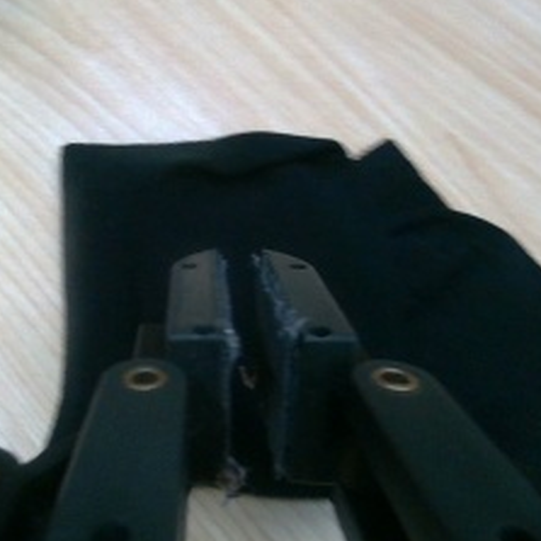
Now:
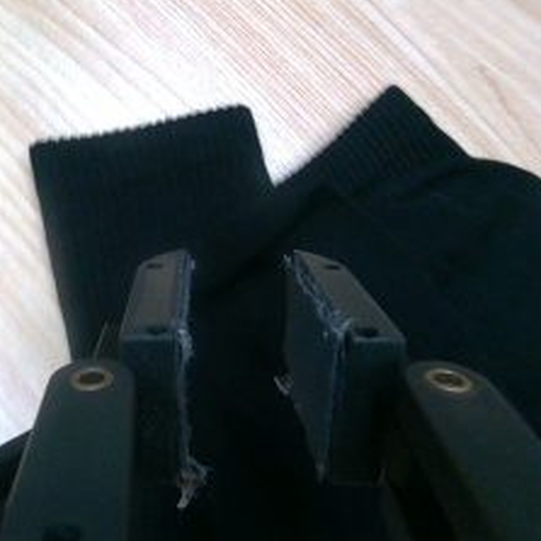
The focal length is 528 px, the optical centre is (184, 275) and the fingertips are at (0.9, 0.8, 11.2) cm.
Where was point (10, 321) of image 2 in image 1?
[13, 376]
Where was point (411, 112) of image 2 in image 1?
[399, 165]
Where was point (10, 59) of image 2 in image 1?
[16, 125]
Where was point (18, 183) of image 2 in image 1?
[20, 240]
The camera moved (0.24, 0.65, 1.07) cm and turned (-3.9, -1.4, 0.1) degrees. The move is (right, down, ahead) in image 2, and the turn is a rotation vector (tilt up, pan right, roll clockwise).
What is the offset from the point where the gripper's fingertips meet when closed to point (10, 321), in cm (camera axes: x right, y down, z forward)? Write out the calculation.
Same point in image 1: (13, 376)
Lens distortion: small
Corrected for the turn = (13, 376) rotated by (3.9, 1.4, -0.1) degrees = (29, 339)
Parallax in x = 29 − 10 = 19 px
Pixels from centre = 29 − 184 = -155 px
Depth = (focal length × move right − pixels from centre × move ahead) ÷ parallax = (528 × 0.24 − (-155) × 1.07) ÷ 19 = (126.72 − (-165.85)) ÷ 19 = 292.57 ÷ 19 = 15.4 cm
Right of the camera = (x − centre x) × depth ÷ focal length = (10 − 184) × 15.4 ÷ 528 = -5.1 cm
Down from the camera = (y − centre y) × depth ÷ focal length = (321 − 275) × 15.4 ÷ 528 = 1.3 cm
From the fingertips = (right, down, depth) − fingertips = (-5.1, 1.3, 15.4) − (0.9, 0.8, 11.2) = (-6.0, 0.5, 4.2) cm
If I closed now, would that point be between the fingertips? no
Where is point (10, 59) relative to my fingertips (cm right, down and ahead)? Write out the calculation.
Same point in image 1: (16, 125)
Lens distortion: small
Corrected for the turn = (16, 125) rotated by (3.9, 1.4, -0.1) degrees = (26, 87)
Parallax in y = 87 − 59 = 28 px
Pixels from centre = 87 − 275 = -188 px
Depth = (focal length × move down − pixels from centre × move ahead) ÷ parallax = (528 × 0.65 − (-188) × 1.07) ÷ 28 = (343.2 − (-201.16)) ÷ 28 = 544.36 ÷ 28 = 19.4 cm
Right of the camera = (x − centre x) × depth ÷ focal length = (10 − 184) × 19.4 ÷ 528 = -6.4 cm
Down from the camera = (y − centre y) × depth ÷ focal length = (59 − 275) × 19.4 ÷ 528 = -7.9 cm
From the fingertips = (right, down, depth) − fingertips = (-6.4, -7.9, 19.4) − (0.9, 0.8, 11.2) = (-7.3, -8.7, 8.2) cm
If I closed now, would that point be between the fingertips? no
